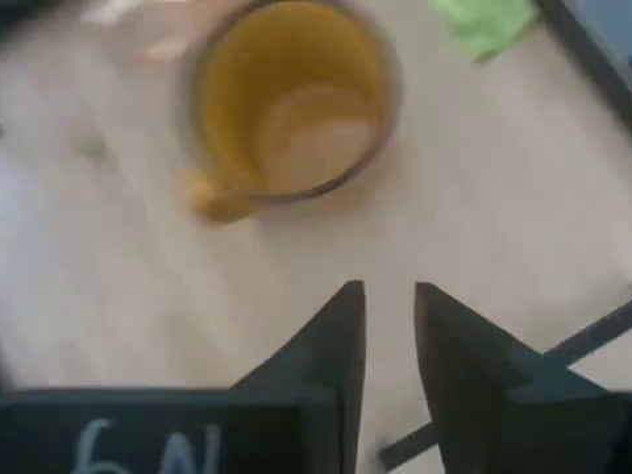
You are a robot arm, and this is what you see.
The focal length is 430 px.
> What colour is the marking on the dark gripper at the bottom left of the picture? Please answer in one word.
White
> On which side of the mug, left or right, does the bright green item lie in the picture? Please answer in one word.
Right
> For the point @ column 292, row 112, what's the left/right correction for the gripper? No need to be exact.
left 5 centimetres
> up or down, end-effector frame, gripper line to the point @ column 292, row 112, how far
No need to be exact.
up 3 centimetres
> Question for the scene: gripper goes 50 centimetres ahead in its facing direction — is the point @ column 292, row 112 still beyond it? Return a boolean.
false
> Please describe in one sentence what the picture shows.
The picture shows a blurred view of a yellow mug with a dark rim on a pale surface, with the dark fingers of a gripper in the foreground and a green item near the top right.
